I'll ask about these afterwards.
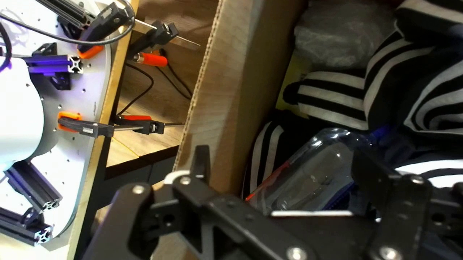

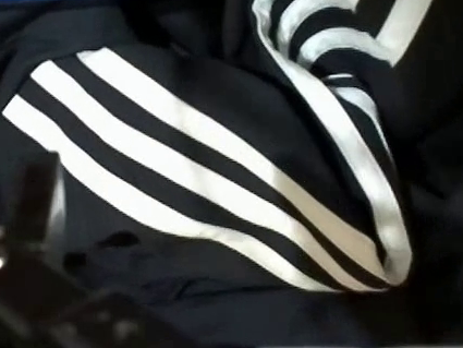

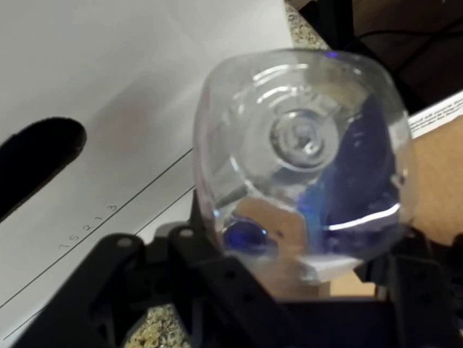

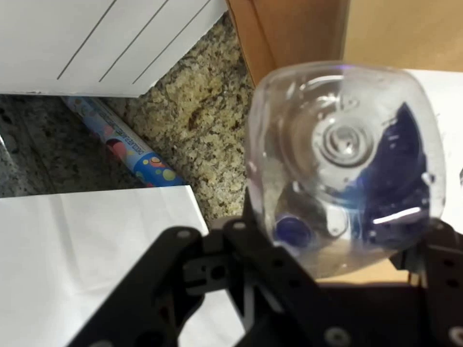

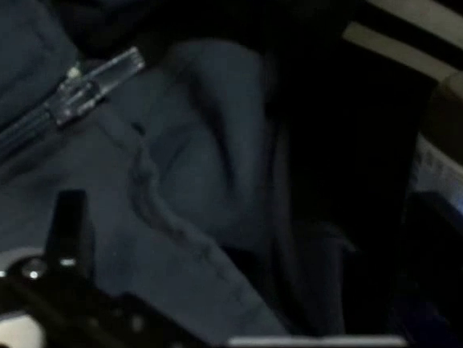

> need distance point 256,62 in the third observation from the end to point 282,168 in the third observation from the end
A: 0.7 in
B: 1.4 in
B
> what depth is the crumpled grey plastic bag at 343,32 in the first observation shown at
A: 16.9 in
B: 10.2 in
B
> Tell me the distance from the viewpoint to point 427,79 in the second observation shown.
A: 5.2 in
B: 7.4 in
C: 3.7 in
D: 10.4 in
D
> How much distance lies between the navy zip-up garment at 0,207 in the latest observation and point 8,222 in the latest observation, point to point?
0.2 in
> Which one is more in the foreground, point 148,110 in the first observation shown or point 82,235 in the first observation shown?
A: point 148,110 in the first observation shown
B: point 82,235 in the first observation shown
B
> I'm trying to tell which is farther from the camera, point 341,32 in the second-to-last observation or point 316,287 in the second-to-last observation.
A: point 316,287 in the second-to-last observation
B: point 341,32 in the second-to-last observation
B
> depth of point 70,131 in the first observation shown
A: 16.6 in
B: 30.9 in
A
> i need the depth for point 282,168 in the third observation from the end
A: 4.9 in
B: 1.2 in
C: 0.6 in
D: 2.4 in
A
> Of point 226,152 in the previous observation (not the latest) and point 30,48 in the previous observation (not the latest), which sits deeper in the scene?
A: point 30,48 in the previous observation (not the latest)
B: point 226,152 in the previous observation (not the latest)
B
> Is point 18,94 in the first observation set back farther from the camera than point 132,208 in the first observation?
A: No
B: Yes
B
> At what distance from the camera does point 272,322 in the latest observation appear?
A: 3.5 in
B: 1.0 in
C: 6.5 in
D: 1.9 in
C
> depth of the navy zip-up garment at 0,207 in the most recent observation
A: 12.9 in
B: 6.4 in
B
